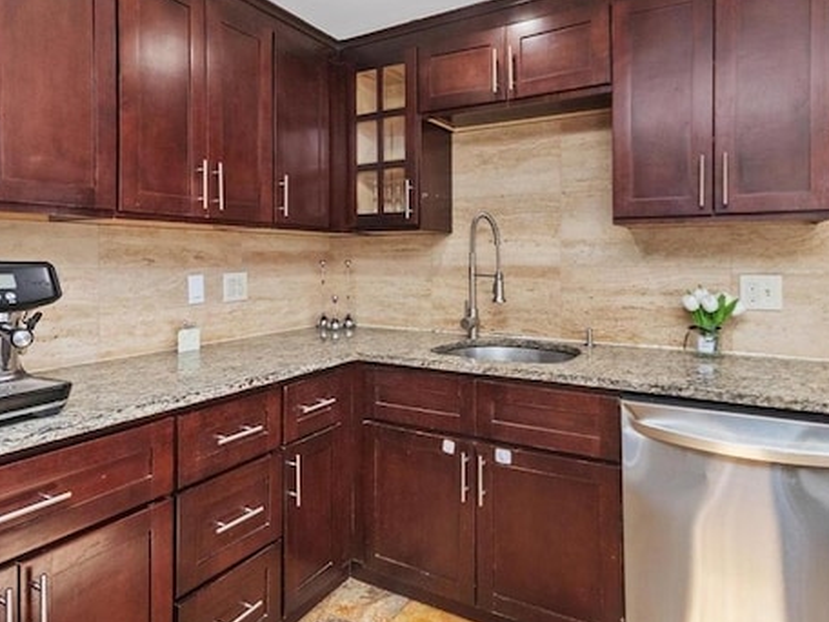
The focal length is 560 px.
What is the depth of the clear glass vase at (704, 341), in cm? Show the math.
Edge pixels: (684, 342), (720, 342)
True size ~ 13.4 cm
Apparent size = 720 - 684 = 36 px
Distance from the camera = focal length * true size / apparent size = 560 * 13.4 / 36 = 208.4 cm
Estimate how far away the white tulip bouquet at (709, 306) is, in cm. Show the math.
Edge pixels: (681, 307), (743, 307)
True size ~ 22.7 cm
Apparent size = 743 - 681 = 62 px
Distance from the camera = focal length * true size / apparent size = 560 * 22.7 / 62 = 205.0 cm
